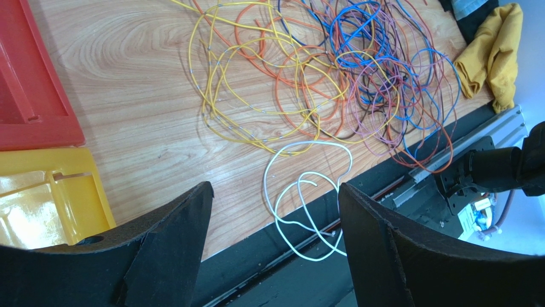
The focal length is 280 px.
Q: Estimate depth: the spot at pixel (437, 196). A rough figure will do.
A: 15 inches
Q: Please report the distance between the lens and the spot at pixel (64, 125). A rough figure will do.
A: 6 inches
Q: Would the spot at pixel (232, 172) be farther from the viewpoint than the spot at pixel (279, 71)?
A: Nope
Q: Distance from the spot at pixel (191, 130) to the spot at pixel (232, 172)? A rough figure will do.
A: 2 inches
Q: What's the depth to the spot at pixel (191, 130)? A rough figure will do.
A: 9 inches
